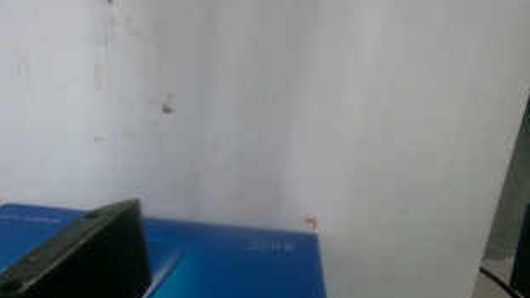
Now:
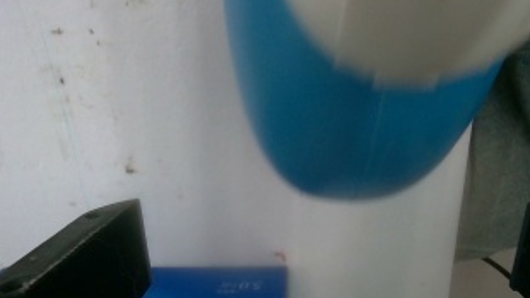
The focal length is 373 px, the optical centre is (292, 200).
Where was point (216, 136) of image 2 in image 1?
[266, 83]
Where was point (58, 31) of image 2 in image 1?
out of view
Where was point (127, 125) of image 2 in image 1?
[173, 59]
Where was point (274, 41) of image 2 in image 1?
moved
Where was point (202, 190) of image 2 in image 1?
[241, 141]
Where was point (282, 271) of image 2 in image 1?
[312, 239]
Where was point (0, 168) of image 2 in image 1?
[23, 89]
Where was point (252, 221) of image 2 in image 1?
[288, 181]
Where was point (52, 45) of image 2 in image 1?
out of view
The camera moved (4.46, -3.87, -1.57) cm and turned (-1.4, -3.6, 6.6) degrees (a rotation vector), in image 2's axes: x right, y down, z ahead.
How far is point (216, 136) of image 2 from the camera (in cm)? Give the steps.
Same point in image 1: (266, 83)
Lens distortion: small
With the camera's turn undone = (266, 83) rotated by (1.4, 3.6, -6.6) degrees = (275, 76)
Shift in y = 76 − 136 = -60 px
Pixels from centre = 76 − 200 = -124 px
Depth = (focal length × move down − pixels from centre × move ahead) / shift = (373 × (-3.87) − (-124) × (-1.57)) / (-60) = (-1443.51 − 194.68) / (-60) = -1638.19 / (-60) = 27.3 cm
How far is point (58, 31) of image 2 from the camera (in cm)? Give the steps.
Same point in image 1: out of view, so can't triangulate
Depth ≈ 24.9 cm
